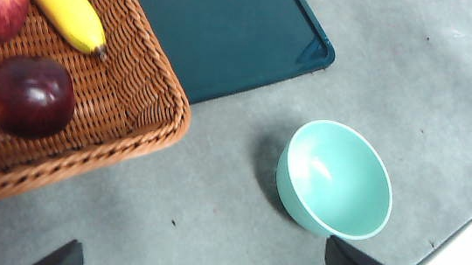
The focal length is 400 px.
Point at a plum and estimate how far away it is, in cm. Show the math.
Position in the image: (30, 96)
Endpoints: (25, 139), (36, 56)
Size in the image = √((36 − 25)² + (139 − 56)²) = 84 px
Real size ≈ 6.1 cm
Distance from the camera = focal length × real size / size in the image = 400 × 6.1 / 84 = 29.0 cm
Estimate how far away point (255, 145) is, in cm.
42.7
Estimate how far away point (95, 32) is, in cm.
34.3
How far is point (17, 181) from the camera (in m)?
0.26
